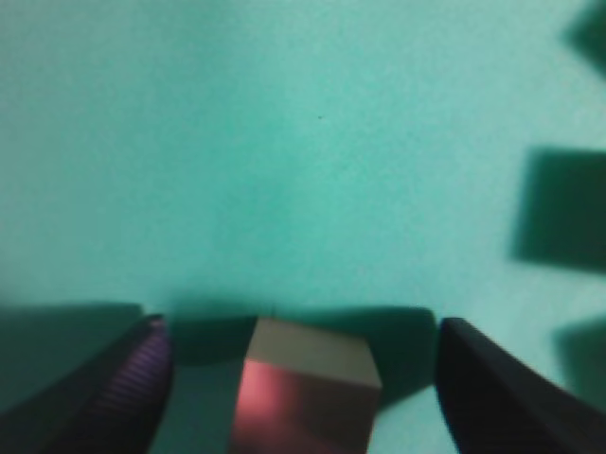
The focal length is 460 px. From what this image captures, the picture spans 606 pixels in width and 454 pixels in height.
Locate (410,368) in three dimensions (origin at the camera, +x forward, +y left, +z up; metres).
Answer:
(0.130, -0.029, -0.044)

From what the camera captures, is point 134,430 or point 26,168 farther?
point 26,168

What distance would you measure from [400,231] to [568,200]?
4.4 centimetres

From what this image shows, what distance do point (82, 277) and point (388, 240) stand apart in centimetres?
8.6

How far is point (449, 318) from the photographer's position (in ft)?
0.383

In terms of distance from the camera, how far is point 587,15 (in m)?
0.119

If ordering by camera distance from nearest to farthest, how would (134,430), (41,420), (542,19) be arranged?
(41,420) → (134,430) → (542,19)

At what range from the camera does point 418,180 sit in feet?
0.409

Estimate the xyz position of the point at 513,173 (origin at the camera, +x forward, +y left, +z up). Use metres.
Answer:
(0.123, -0.055, 0.010)

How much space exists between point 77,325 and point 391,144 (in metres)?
0.102

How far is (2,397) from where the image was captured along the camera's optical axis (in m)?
0.137

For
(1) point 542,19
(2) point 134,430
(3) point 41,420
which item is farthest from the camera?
(1) point 542,19

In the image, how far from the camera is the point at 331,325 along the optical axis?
0.425ft

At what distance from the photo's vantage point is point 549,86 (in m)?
0.121

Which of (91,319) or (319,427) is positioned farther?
(91,319)

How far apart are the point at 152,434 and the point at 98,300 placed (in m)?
0.043

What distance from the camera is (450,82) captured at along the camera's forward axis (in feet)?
0.399

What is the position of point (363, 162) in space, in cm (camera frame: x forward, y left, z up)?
(12.5, -1.6, 1.3)

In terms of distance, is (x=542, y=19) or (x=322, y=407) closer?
(x=322, y=407)

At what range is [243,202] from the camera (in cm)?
12.7

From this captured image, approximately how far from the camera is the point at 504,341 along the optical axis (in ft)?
0.421

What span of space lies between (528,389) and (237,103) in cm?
9.3

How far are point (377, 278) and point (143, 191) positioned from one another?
0.069m
